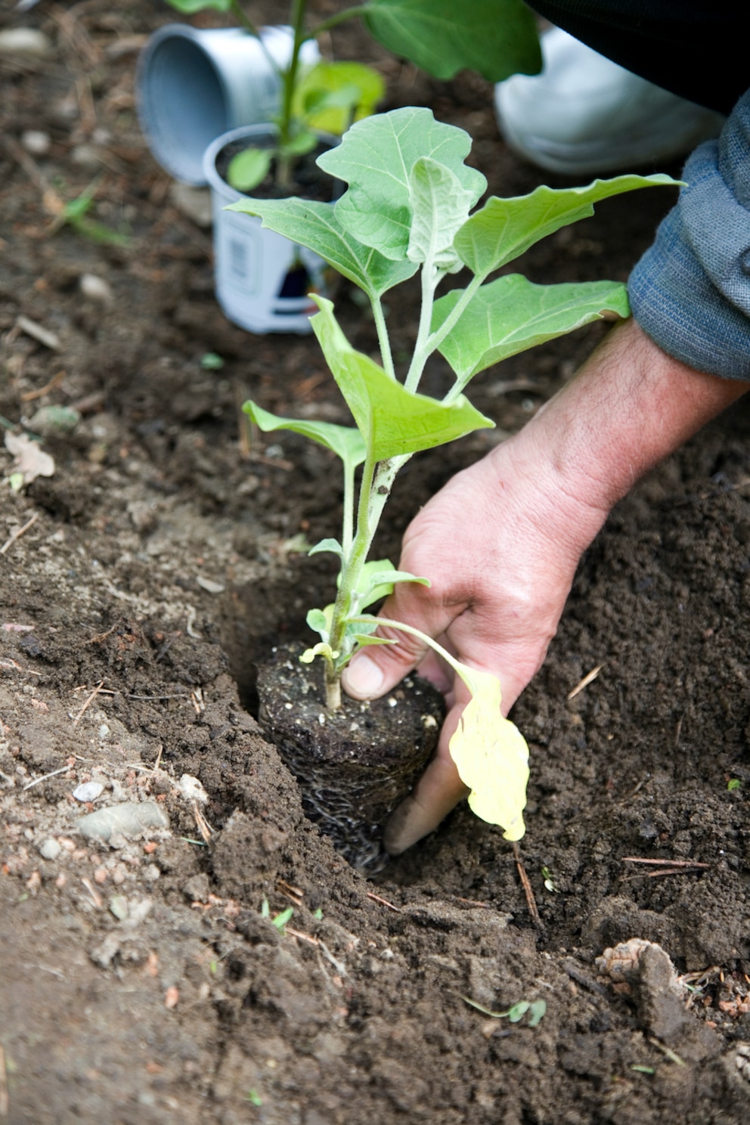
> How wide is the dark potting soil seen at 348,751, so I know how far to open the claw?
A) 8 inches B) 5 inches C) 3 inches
C
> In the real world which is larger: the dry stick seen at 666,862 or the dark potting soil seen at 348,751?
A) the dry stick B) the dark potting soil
B
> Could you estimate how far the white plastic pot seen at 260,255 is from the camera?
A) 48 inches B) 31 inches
B
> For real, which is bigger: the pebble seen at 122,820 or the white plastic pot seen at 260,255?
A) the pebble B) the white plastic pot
B
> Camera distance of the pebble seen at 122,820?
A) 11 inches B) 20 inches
B
